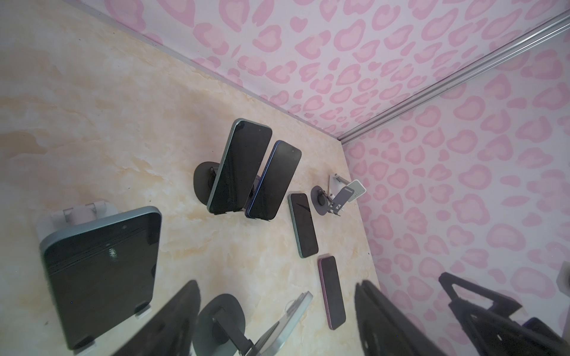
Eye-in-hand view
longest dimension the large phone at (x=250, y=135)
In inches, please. 5.7 in
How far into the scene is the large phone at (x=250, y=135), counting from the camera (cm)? 28.5 cm
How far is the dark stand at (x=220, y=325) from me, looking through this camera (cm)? 27.9 cm
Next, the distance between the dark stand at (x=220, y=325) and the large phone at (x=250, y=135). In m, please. 0.254 m
